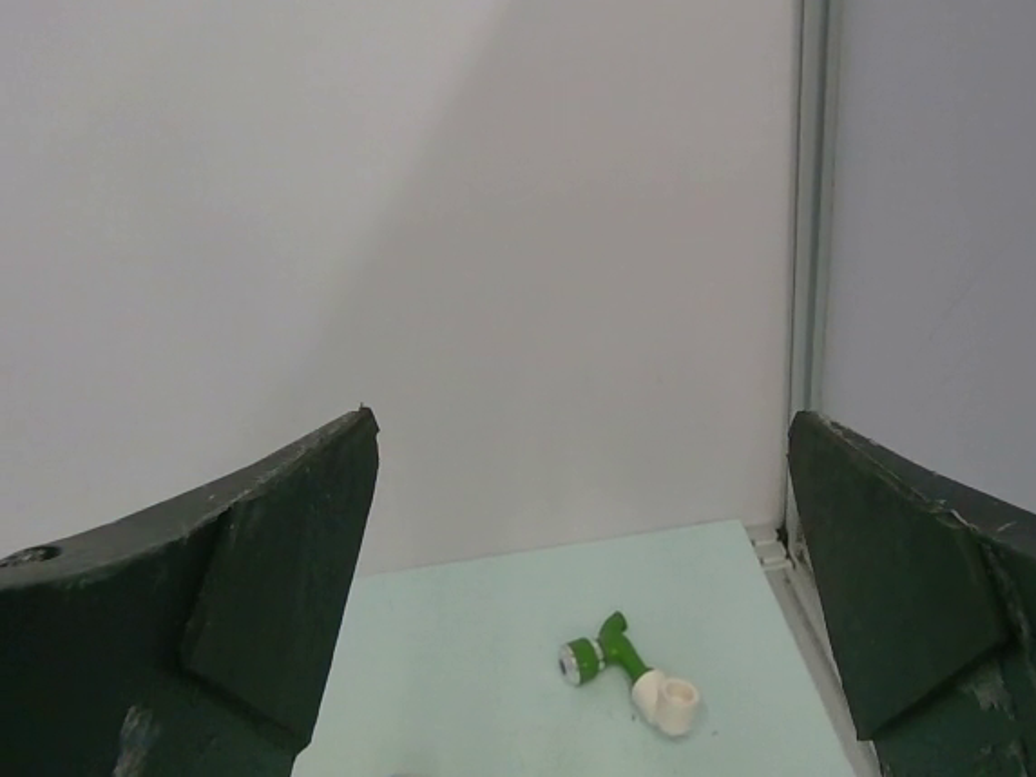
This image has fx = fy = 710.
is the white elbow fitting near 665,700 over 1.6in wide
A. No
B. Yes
B

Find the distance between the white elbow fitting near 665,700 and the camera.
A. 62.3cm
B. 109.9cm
A

